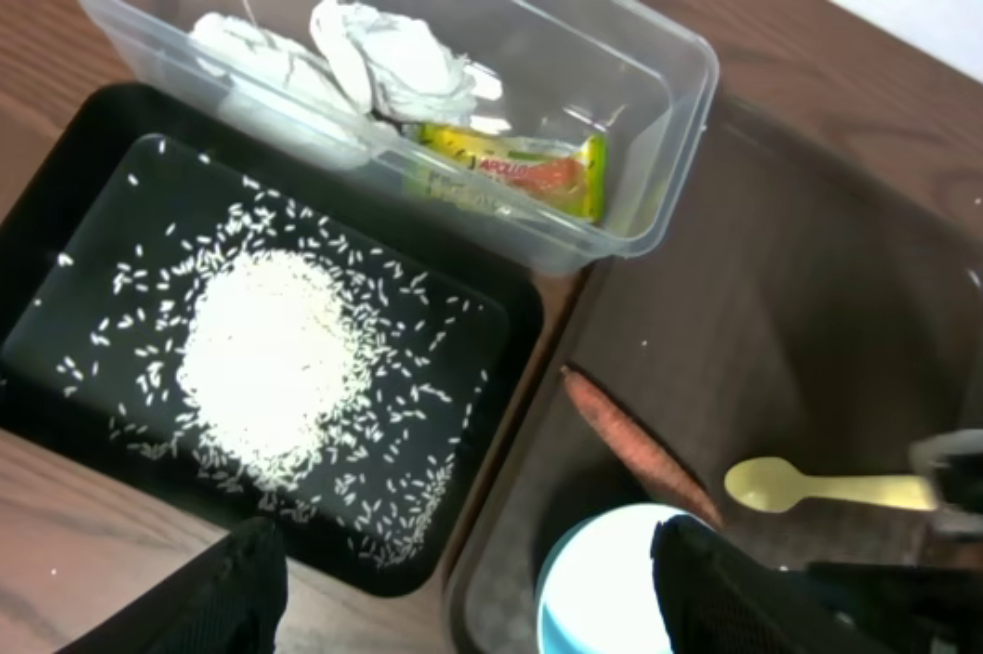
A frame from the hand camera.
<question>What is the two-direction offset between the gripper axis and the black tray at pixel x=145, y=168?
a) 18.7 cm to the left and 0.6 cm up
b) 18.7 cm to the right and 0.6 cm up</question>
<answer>a</answer>
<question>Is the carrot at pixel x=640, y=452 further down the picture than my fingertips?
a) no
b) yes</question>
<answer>a</answer>
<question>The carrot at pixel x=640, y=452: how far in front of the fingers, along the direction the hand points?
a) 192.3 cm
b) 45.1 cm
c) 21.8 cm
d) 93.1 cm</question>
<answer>c</answer>
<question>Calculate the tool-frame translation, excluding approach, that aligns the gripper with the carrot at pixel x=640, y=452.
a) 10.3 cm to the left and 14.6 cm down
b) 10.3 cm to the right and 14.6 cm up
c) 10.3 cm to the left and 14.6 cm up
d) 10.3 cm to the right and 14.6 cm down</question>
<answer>d</answer>
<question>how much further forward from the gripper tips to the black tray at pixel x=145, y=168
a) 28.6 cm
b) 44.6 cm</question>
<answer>a</answer>
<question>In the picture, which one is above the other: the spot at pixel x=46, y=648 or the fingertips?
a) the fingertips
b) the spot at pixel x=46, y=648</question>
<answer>a</answer>
